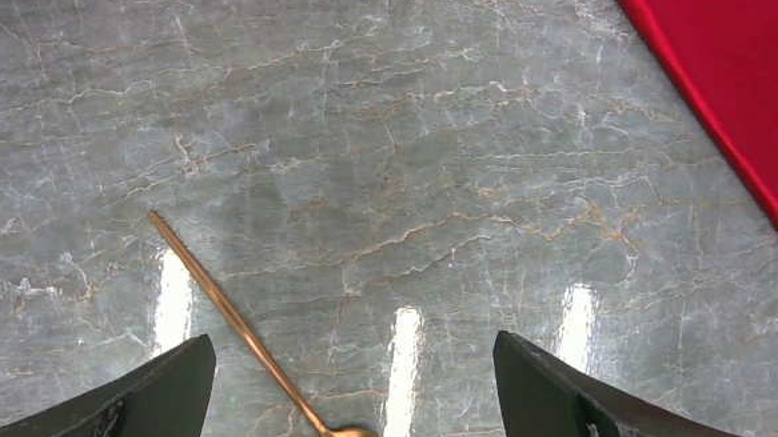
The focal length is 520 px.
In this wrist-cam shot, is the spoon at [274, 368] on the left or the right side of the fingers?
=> Left, judging by the image.
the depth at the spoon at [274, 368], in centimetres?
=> I'd estimate 30.3 centimeters.
